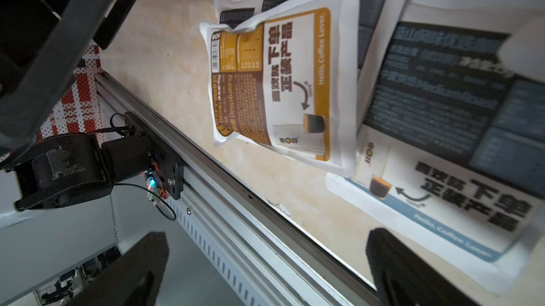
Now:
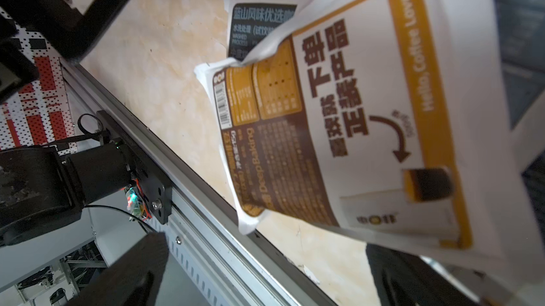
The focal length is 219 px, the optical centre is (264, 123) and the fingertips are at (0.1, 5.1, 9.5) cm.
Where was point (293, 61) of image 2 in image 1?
[261, 39]
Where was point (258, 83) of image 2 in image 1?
[239, 47]
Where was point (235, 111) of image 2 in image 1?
[222, 61]
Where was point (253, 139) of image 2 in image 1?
[231, 82]
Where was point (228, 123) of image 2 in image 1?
[216, 69]
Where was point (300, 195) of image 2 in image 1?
[252, 121]
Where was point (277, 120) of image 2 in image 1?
[246, 73]
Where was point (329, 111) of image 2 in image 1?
[275, 74]
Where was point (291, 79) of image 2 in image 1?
[258, 50]
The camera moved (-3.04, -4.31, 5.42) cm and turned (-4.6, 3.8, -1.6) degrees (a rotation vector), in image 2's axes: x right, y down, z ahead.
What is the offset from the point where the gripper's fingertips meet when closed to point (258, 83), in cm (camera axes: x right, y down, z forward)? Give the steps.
Same point in image 1: (239, 47)
Lens distortion: small, but non-square pixels can throw off triangulation
Depth by eye ≈ 9.6 cm
Right of the camera = (x - centre x) · depth / focal length = (258 - 264) · 9.6 / 219 = -0.3 cm
Down from the camera = (y - centre y) · depth / focal length = (83 - 123) · 9.6 / 219 = -1.8 cm
Offset = (right, down, depth) - fingertips = (-0.3, -1.8, 9.6) - (0.1, 5.1, 9.5) = (-0.4, -6.9, 0.1) cm
Between the fingers? no
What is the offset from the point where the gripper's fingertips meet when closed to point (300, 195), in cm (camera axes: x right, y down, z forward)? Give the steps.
Same point in image 1: (252, 121)
Lens distortion: small
With the camera's turn undone = (252, 121) rotated by (4.6, -3.8, 1.6) degrees = (238, 103)
Disparity in y = 103 - 195 = -92 px
Pixels from centre = 103 - 123 = -20 px
Depth = (focal length · move down - pixels from centre · move ahead) / disparity = (219 · (-4.31) - (-20) · 5.42) / (-92) = (-943.89 - (-108.4)) / (-92) = -835.49 / (-92) = 9.1 cm
Right of the camera ≈ 1.5 cm
Down from the camera ≈ 2.8 cm
Offset = (right, down, depth) - fingertips = (1.5, 2.8, 9.1) - (0.1, 5.1, 9.5) = (1.4, -2.3, -0.4) cm
Between the fingers? no
